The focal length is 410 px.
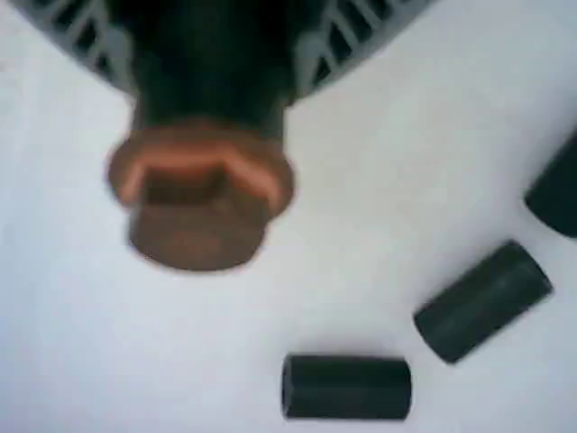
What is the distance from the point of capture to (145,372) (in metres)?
0.207

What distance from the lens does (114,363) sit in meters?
0.211

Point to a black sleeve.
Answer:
(212,63)

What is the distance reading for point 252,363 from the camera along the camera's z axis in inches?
8.12

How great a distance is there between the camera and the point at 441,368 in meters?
0.199
